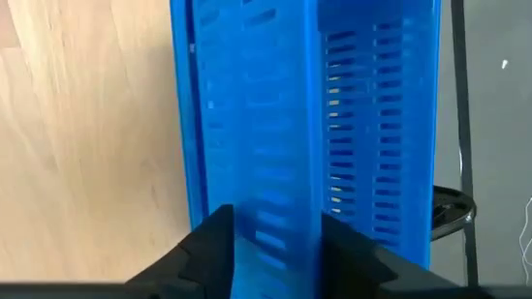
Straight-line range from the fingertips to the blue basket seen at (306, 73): 56 mm.
